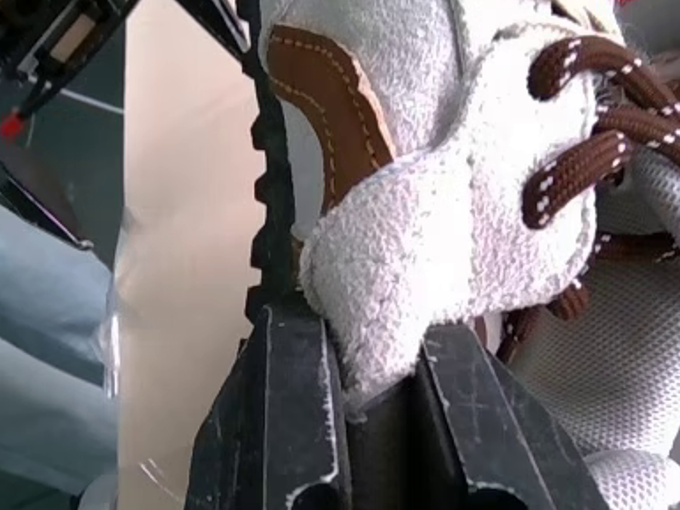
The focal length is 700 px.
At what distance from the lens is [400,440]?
73 mm

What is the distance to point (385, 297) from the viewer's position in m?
0.07

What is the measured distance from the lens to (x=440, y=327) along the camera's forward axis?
0.251 ft

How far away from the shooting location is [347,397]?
7.3cm

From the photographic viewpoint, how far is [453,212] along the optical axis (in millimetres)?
81

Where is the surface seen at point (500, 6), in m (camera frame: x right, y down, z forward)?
(0.022, -0.035, 0.100)

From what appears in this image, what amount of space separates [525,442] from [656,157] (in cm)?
5.5

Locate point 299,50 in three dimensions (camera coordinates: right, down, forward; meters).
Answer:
(-0.006, -0.030, 0.104)

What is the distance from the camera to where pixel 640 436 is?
10.3 cm

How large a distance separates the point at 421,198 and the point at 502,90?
21mm

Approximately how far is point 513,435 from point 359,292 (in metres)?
0.02

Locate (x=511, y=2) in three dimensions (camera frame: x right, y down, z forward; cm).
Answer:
(2.4, -3.5, 10.1)

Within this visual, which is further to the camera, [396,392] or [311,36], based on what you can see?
[311,36]

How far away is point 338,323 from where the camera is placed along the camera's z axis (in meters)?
0.07

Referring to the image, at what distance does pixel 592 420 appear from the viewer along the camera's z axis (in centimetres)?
10.4

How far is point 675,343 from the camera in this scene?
103 mm
